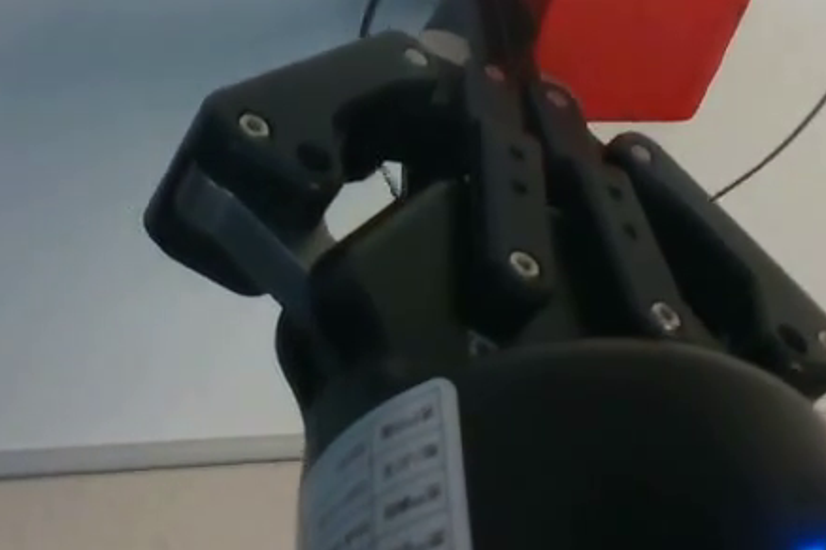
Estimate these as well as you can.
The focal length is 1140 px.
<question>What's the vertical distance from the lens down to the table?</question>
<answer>25.4 cm</answer>
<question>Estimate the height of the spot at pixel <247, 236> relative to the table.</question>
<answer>13.9 cm</answer>
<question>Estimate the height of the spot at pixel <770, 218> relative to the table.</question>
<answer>0.0 cm</answer>
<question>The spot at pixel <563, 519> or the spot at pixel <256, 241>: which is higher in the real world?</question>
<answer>The spot at pixel <563, 519></answer>
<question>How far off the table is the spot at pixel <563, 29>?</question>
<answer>5.7 cm</answer>
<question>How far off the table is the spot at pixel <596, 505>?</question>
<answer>20.0 cm</answer>
